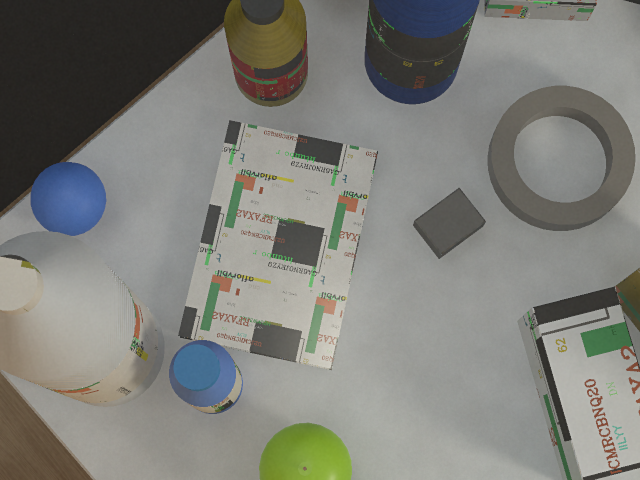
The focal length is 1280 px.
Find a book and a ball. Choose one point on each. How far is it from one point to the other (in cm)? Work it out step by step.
Book: pixel (279, 245), depth ≈ 98.1 cm
Ball: pixel (68, 198), depth ≈ 94.5 cm
Difference across the image ≈ 15.9 cm
Depth difference = 98.1 - 94.5 = 3.6 cm
Straight-line distance = sqrt(difference across the image^2 + depth difference^2) = sqrt(15.9^2 + 3.6^2) = 16.3 cm
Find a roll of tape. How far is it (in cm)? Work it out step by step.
Location: (584, 113)
Edges: (529, 223), (593, 94)
Apparent size = sqrt((593 - 529)^2 + (223 - 94)^2) = 144 px
Physical size ≈ 11.3 cm
Distance = focal length * physical size / apparent size = 1280 * 11.3 / 144 = 100.4 cm
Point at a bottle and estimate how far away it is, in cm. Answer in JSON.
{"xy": [74, 322], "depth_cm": 72.0}
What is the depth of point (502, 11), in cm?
101.6
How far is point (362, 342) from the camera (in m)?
0.979
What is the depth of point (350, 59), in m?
1.024
